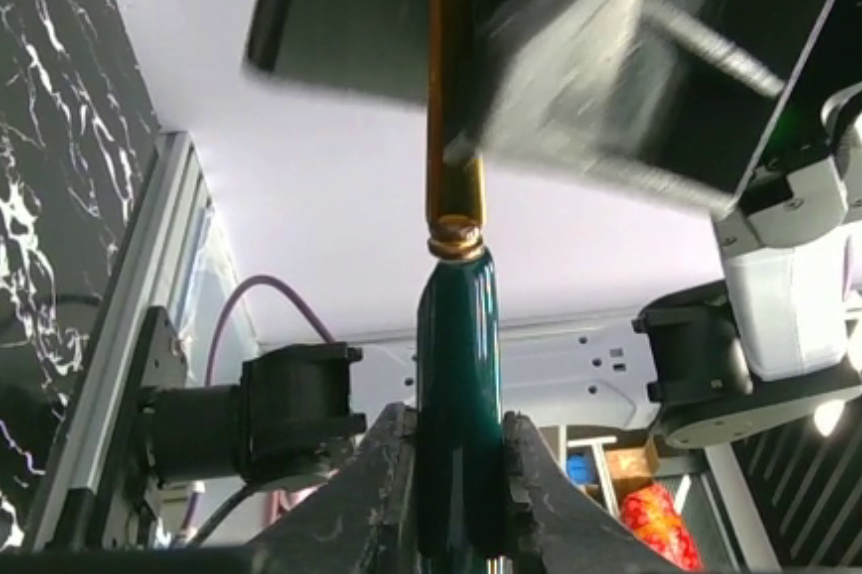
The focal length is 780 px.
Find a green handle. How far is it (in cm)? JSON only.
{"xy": [459, 467], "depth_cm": 12.1}
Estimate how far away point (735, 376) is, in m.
0.48
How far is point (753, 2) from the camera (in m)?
0.14
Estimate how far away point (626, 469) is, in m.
3.69
